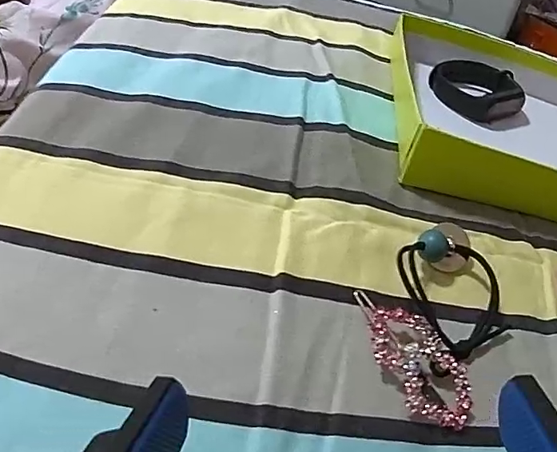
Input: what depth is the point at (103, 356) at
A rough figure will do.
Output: about 15 cm
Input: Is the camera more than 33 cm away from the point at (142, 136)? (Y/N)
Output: N
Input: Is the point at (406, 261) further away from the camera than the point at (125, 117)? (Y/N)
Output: N
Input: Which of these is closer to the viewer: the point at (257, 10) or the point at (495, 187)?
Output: the point at (495, 187)
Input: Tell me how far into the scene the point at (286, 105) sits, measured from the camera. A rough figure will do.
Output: about 26 cm
